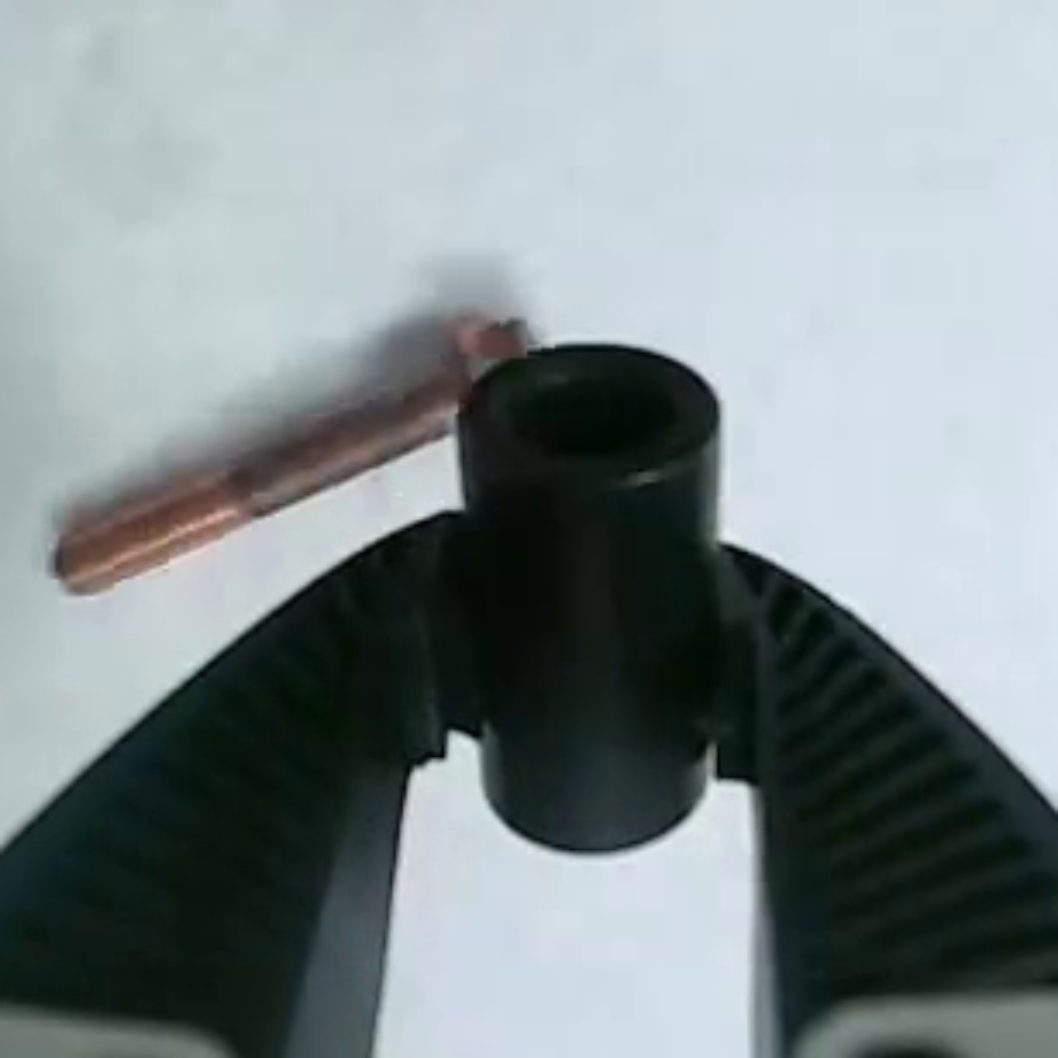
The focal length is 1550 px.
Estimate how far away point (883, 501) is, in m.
0.224
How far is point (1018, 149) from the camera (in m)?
0.211
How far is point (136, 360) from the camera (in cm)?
21.2
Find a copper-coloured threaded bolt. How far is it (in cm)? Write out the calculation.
Pixel: (115, 546)
Edges: (65, 583), (528, 337)
Size in the image = sqrt((528 - 65)^2 + (583 - 337)^2) = 524 px
Real size ≈ 7.3 cm
Depth = focal length * real size / size in the image = 1550 * 7.3 / 524 = 21.6 cm
